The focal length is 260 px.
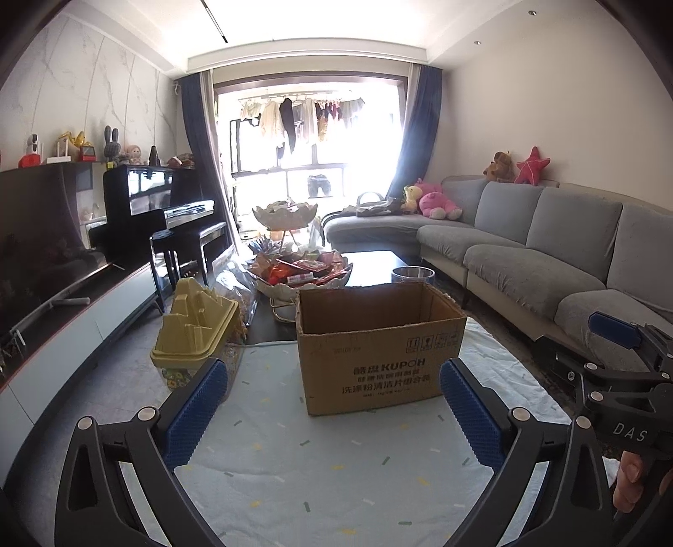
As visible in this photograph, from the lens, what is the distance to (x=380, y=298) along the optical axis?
17.83 inches

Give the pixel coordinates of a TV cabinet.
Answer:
[75, 327]

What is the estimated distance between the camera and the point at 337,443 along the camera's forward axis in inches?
12.28

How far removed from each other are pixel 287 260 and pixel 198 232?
4.979 feet

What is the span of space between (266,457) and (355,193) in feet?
13.831

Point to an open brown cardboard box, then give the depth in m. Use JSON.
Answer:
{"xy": [369, 348], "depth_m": 0.318}

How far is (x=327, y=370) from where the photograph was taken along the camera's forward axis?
1.061ft

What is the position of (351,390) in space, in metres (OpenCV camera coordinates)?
(0.026, 0.146, 0.342)

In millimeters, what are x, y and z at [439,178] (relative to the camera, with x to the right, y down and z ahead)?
(1282, -1287, 2723)

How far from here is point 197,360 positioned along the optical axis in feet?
1.101

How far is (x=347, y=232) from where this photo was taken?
2050 millimetres

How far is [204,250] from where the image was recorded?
1993 mm

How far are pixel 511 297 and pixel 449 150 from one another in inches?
94.32

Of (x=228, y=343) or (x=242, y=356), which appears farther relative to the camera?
(x=242, y=356)

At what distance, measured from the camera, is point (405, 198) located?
2.616 meters

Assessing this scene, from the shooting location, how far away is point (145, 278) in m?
1.354

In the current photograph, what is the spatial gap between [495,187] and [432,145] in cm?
115.4

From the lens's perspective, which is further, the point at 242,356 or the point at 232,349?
the point at 242,356

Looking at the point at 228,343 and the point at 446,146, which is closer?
the point at 228,343
